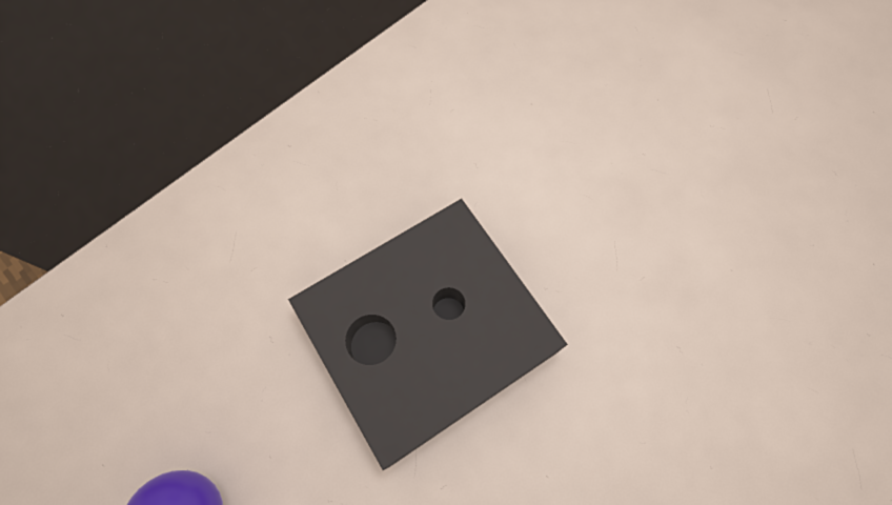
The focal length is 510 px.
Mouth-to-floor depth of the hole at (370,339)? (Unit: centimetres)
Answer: 2cm
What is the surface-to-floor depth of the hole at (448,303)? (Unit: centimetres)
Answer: 2cm
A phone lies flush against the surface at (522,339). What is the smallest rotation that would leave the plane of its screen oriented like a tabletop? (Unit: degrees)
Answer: 0°
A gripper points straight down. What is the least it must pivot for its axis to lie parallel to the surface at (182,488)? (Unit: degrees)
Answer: 39°
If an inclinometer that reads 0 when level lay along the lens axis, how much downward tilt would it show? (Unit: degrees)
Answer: 70°
